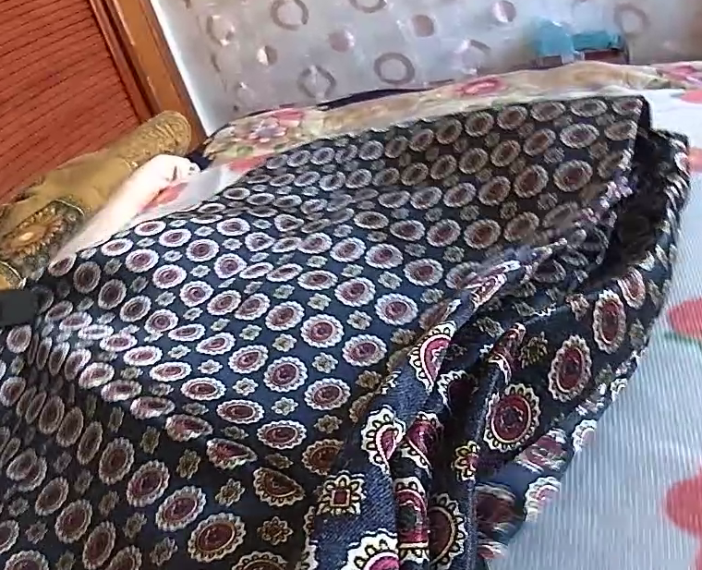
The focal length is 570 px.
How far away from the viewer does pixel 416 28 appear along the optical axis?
194.6cm

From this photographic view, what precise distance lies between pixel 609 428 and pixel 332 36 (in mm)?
2136

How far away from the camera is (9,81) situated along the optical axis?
3.254 ft

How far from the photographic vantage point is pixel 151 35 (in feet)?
7.013

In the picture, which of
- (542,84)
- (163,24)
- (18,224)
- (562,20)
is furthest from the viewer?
(163,24)

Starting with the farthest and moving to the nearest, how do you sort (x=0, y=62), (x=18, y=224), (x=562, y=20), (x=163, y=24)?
(x=163, y=24) → (x=562, y=20) → (x=0, y=62) → (x=18, y=224)

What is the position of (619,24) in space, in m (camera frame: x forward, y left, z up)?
(1.694, -0.886, 0.925)

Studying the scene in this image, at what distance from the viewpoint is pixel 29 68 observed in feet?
3.424

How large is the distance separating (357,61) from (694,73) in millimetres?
1271

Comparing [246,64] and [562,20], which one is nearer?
[562,20]

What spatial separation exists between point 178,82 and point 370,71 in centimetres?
82.9

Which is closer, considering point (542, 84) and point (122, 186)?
point (122, 186)

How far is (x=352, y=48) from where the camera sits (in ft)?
6.732

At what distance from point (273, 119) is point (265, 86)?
2.611 feet

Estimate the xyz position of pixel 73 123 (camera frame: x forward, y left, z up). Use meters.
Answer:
(1.170, 0.623, 0.380)

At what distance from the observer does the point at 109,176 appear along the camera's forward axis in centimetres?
45.4

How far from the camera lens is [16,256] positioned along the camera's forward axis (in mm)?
380

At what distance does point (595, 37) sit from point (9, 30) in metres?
1.673

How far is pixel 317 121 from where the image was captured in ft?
4.795

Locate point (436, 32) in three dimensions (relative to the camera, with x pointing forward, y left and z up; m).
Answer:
(1.934, -0.289, 0.914)

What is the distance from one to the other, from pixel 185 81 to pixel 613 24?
5.560 ft

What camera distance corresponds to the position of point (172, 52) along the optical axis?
224.7cm

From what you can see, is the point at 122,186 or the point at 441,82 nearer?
the point at 122,186
